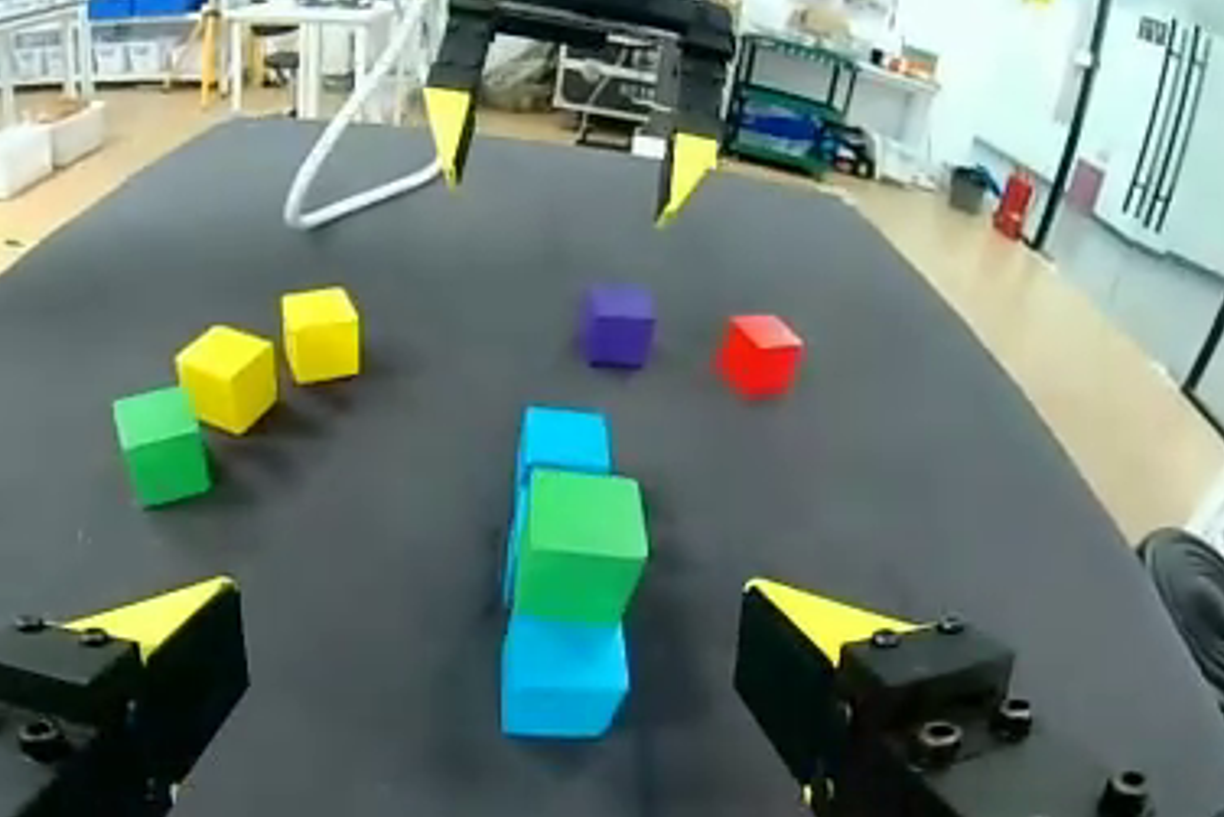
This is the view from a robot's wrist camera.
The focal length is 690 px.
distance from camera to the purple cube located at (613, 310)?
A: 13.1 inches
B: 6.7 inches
A
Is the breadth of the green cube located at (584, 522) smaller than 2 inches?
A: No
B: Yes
B
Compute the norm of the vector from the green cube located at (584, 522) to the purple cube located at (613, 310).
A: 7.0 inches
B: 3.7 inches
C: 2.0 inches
A
